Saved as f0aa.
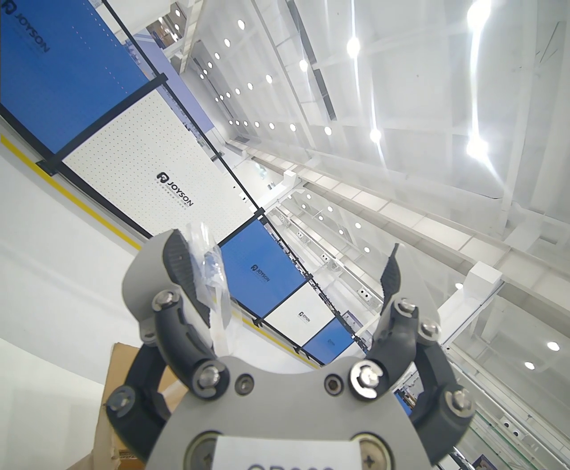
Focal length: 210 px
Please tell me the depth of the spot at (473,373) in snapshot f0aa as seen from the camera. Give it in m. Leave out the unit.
8.83
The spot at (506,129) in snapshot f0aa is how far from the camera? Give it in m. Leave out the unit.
5.13
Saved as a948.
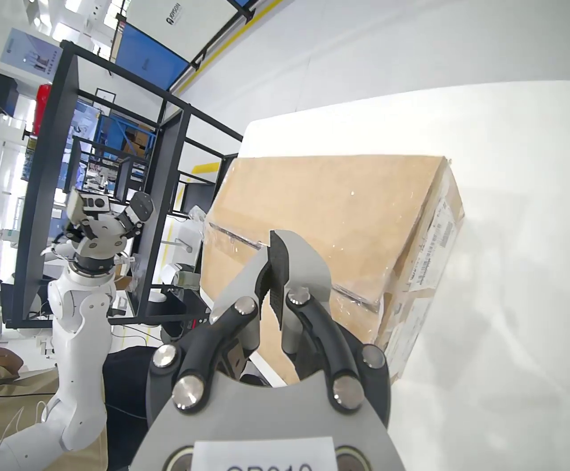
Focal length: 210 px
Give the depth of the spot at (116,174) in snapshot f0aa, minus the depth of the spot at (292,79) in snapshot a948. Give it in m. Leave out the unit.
0.24
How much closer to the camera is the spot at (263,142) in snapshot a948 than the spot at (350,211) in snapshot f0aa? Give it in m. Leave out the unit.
11.09
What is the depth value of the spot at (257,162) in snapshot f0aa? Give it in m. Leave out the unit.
15.17
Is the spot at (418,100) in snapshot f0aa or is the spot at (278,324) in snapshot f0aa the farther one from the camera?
spot at (418,100) in snapshot f0aa
